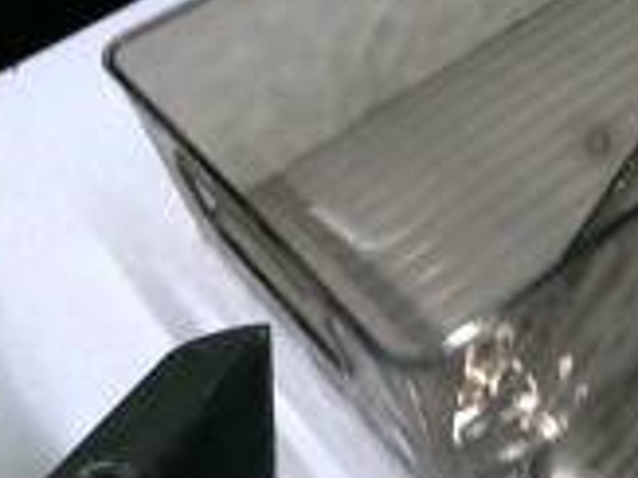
Input: What's the depth to point (502, 150)? Round it.
Output: About 31 cm.
Input: i need the depth for point (534, 205)
Round it.
Output: About 29 cm.
Input: how far away is point (534, 205) from point (428, 201)
Round it.
Output: About 4 cm.
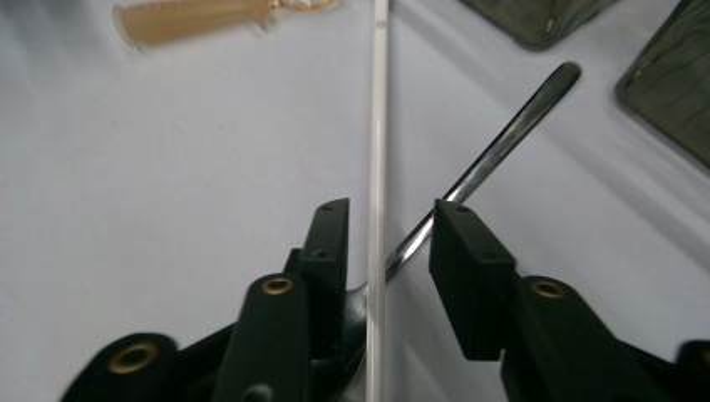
Input: What's the depth to point (288, 24)? Round it.
Output: About 19 cm.
Input: i need the depth for point (546, 133)
Round it.
Output: About 15 cm.
Input: how far away is point (59, 144) from point (518, 335)
Round it.
Output: About 22 cm.
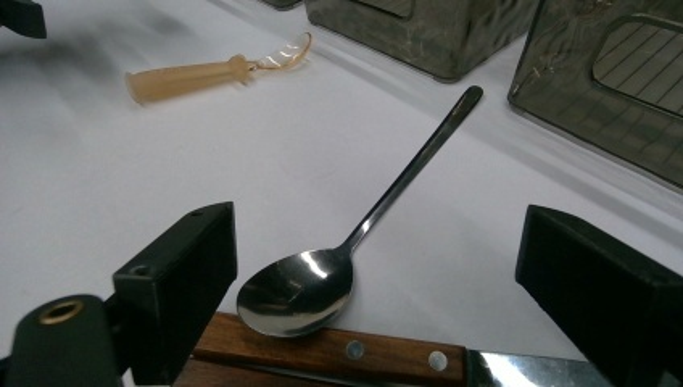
Input: What's the depth to point (422, 37)? Round it.
Output: About 21 cm.
Input: i need the depth for point (627, 78)
Round it.
Output: About 20 cm.
Input: how far away is point (524, 137) from point (361, 241)
Round it.
Output: About 11 cm.
